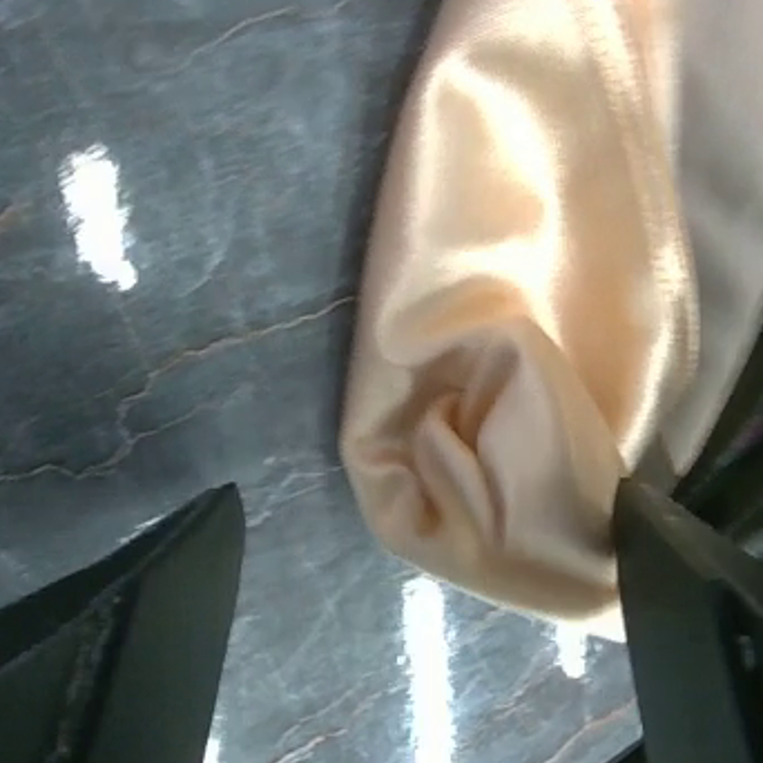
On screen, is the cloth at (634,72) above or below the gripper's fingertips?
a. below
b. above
b.
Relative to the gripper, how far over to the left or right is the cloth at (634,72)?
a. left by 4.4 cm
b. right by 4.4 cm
b.
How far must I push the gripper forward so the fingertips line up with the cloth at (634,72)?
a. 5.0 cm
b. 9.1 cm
b.
